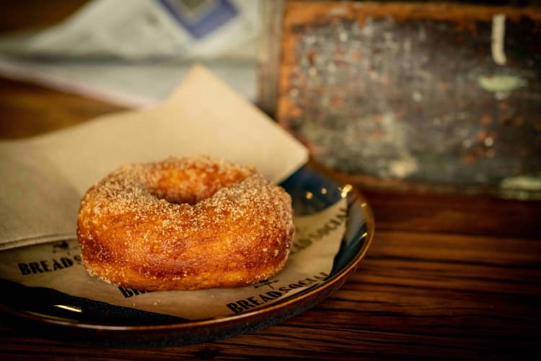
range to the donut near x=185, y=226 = 33 centimetres
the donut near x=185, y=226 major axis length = 9 centimetres
